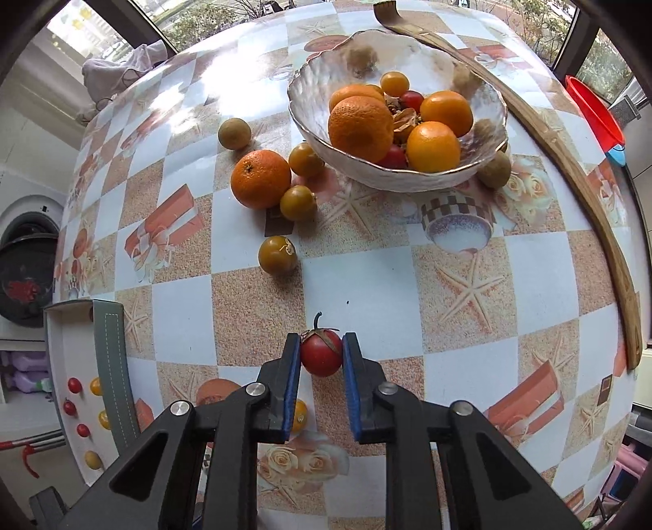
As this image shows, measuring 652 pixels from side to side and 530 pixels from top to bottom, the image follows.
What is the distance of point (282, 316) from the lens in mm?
149

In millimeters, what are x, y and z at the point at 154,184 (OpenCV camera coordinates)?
(-161, -91, 192)

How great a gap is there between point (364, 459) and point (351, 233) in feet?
0.47

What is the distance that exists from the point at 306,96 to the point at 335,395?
0.18m

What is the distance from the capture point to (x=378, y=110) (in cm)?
9.5

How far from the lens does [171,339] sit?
0.16 metres

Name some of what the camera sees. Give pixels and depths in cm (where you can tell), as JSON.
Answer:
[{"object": "bowl", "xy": [367, 171], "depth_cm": 10.6}, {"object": "red basin", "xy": [595, 110]}, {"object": "wooden strip", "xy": [579, 196]}, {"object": "checked tablecloth", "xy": [367, 285], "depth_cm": 14.1}]

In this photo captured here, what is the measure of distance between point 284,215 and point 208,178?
0.280 ft

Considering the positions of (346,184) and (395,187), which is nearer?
(395,187)

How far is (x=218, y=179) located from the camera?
6.83 inches

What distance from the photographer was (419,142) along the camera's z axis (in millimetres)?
114

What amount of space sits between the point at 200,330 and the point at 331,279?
9.9 centimetres

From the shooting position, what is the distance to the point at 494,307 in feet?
0.40

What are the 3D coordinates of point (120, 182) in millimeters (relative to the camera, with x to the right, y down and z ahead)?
(-234, -113, 209)

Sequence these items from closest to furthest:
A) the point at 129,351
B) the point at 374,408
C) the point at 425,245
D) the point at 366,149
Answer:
1. the point at 374,408
2. the point at 366,149
3. the point at 425,245
4. the point at 129,351

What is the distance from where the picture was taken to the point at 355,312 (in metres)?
0.14

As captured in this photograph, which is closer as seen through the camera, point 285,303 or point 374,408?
point 374,408

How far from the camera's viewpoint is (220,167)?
0.17 meters
